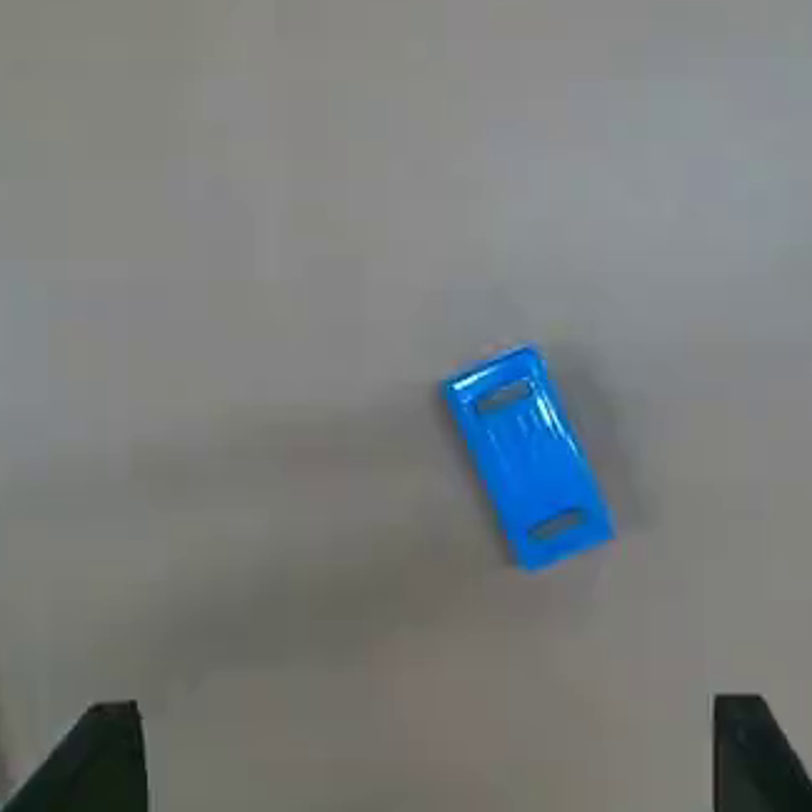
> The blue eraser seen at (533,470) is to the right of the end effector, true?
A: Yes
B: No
A
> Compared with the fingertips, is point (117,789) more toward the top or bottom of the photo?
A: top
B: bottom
B
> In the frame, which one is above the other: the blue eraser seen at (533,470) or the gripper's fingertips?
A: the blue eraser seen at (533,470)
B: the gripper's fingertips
A
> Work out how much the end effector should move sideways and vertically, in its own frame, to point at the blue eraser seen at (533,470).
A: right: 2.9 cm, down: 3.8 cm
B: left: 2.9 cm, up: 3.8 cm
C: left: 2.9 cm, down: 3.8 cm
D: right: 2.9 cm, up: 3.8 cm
A
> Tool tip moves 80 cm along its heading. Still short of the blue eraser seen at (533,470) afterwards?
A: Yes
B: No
B
